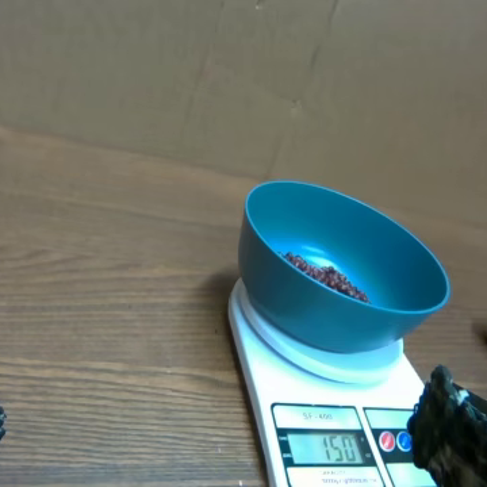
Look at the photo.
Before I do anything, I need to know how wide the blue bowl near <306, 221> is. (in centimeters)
13.5
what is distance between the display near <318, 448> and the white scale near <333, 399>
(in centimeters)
4.2
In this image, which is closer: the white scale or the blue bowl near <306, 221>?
white scale
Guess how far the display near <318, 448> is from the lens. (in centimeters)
27.9
